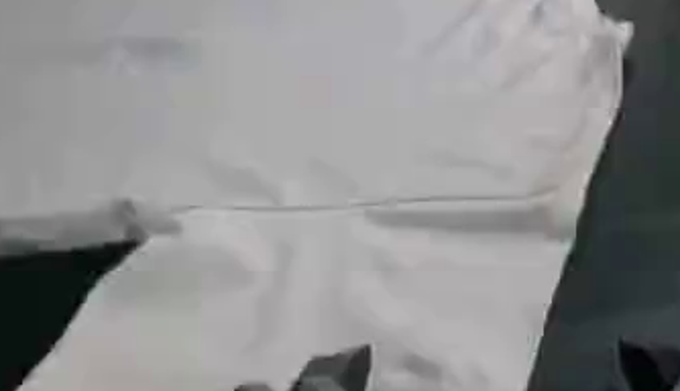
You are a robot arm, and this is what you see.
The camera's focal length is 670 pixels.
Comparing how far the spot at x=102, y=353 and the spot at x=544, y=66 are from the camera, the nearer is the spot at x=102, y=353.
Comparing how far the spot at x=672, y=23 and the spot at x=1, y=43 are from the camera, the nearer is the spot at x=672, y=23.
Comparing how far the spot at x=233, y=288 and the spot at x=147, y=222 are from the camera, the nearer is the spot at x=233, y=288.
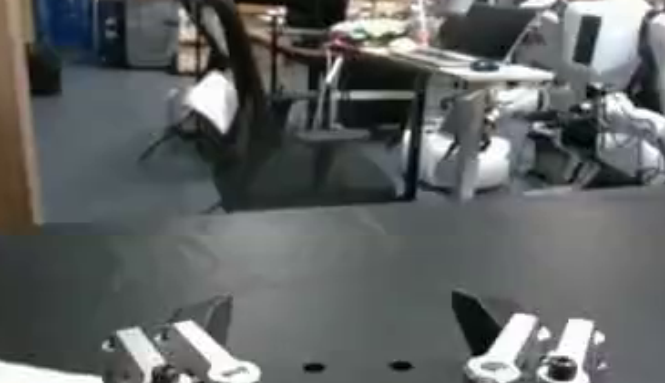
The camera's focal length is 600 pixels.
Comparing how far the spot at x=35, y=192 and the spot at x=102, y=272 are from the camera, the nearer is the spot at x=102, y=272.
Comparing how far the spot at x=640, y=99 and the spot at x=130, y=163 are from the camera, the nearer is the spot at x=640, y=99.
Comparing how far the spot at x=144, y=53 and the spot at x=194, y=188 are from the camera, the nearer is the spot at x=194, y=188.
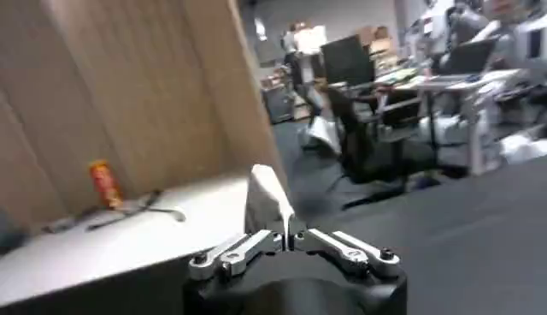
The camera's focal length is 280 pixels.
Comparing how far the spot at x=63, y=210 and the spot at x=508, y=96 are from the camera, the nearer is the spot at x=63, y=210.
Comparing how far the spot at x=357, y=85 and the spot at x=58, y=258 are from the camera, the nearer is the spot at x=58, y=258.
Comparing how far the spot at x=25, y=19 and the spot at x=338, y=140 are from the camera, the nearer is the spot at x=25, y=19.
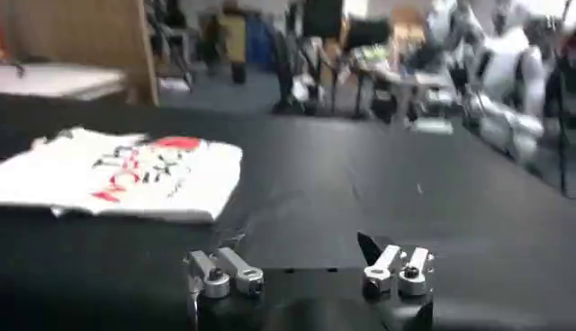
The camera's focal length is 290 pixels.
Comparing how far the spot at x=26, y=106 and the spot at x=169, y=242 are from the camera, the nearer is the spot at x=169, y=242.
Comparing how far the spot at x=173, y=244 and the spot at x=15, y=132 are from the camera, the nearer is the spot at x=173, y=244.
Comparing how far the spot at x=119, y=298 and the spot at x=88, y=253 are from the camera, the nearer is the spot at x=119, y=298.
